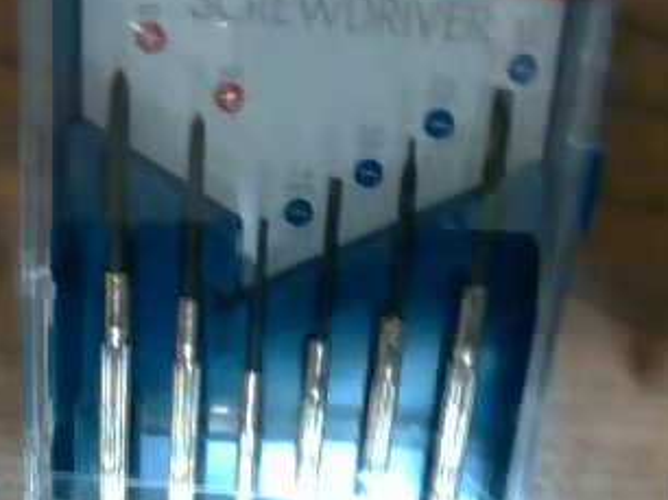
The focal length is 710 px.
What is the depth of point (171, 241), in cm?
9.9
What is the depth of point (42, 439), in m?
0.101
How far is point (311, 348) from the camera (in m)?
0.102
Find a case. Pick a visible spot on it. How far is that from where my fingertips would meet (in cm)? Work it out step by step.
Where the fingertips would meet: pixel (330, 490), depth ~ 9.5 cm
Case: pixel (315, 31), depth ~ 9.5 cm
Forward = object depth - fingertip depth = 9.5 - 9.5 = 0.0 cm
Right of the fingertips ~ -0.2 cm
Down from the fingertips ~ -6.2 cm
Total distance = sqrt(forward**2 + right**2 + down**2) = sqrt(0.0**2 + (-0.2)**2 + (-6.2)**2) = 6.2 cm
